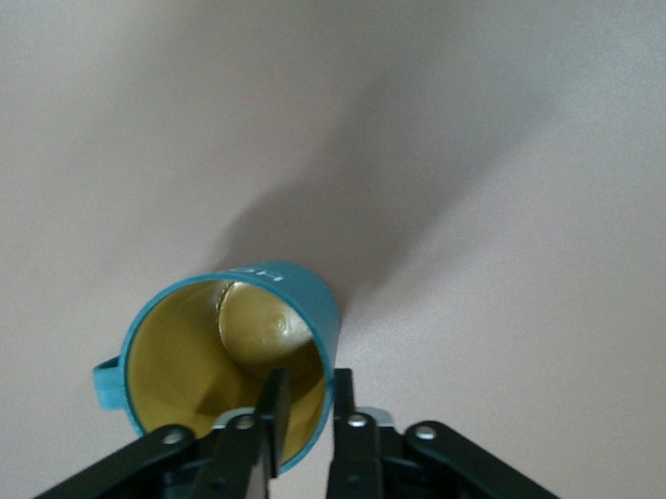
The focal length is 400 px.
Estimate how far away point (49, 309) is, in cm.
25.2
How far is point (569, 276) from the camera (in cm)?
23.8
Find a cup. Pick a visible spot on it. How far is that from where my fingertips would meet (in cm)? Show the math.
Where the fingertips would meet: at (309, 397), depth ≈ 16.4 cm
Cup: at (204, 343), depth ≈ 22.4 cm
Ahead = object depth - fingertip depth = 22.4 - 16.4 = 6.0 cm
Right of the fingertips ≈ -6.2 cm
Down from the fingertips ≈ -0.8 cm
Distance = sqrt(ahead^2 + right^2 + down^2) = sqrt(6.0^2 + (-6.2)^2 + (-0.8)^2) = 8.7 cm
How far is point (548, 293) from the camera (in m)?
0.24
